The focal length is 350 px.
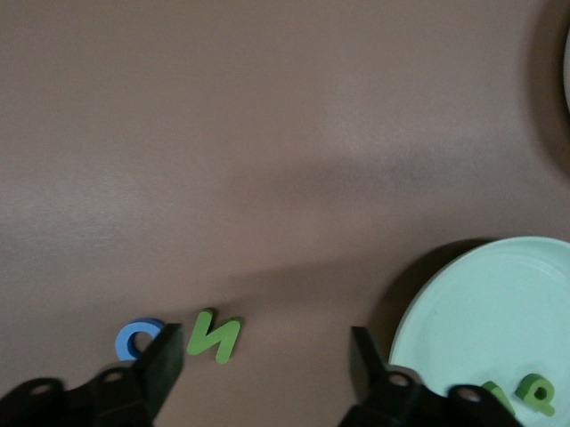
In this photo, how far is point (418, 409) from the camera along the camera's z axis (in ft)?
0.334

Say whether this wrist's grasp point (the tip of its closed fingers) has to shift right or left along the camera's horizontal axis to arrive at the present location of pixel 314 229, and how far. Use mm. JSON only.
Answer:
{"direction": "right", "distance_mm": 30}

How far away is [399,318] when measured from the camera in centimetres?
26.1

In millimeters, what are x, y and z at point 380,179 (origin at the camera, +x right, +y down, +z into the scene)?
(68, -28, 251)

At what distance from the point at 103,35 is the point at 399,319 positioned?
0.285m

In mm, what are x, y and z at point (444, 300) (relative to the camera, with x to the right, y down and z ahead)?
(119, 63, 260)

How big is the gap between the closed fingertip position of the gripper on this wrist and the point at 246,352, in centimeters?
9.3

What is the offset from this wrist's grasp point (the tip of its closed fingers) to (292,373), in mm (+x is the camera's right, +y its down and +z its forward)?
(14, 53, 89)

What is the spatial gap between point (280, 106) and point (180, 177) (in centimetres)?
8.4

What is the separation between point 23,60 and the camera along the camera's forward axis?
21.6 centimetres

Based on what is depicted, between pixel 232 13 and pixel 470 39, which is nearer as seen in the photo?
pixel 232 13

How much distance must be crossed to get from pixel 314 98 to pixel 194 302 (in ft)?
0.542

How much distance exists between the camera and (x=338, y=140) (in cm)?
24.5

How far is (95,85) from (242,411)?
0.247 metres

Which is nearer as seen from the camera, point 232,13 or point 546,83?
point 232,13

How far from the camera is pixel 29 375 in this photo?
0.753 ft

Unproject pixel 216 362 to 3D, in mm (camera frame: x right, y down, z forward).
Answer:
(-51, 104, 246)

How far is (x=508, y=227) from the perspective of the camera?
0.878ft

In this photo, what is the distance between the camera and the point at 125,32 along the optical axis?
0.222 metres

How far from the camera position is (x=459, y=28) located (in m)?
0.251

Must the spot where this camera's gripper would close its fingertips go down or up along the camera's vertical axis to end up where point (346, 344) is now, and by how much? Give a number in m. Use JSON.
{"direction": "down", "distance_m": 0.033}

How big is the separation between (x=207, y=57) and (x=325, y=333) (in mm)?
211

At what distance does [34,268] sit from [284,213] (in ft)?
0.556

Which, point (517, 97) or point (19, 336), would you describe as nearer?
point (19, 336)

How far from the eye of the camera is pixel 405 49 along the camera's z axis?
247 millimetres
